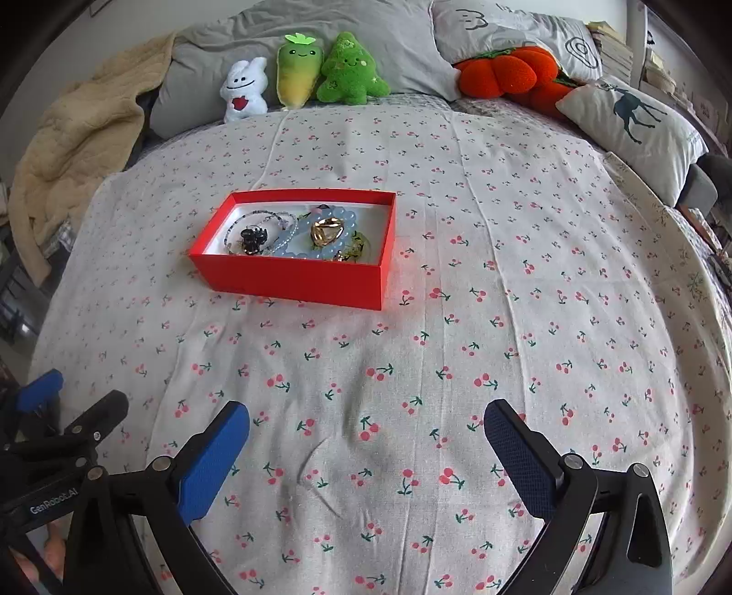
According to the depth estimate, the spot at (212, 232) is 24.0 centimeters from the camera.
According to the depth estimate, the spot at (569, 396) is 18.0 centimeters from the camera.
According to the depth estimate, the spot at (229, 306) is 24.8 centimeters from the camera.
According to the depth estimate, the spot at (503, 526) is 13.1 centimeters from the camera.
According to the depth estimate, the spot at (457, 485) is 15.3 centimeters from the camera.
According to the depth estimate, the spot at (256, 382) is 20.6 centimeters from the camera.
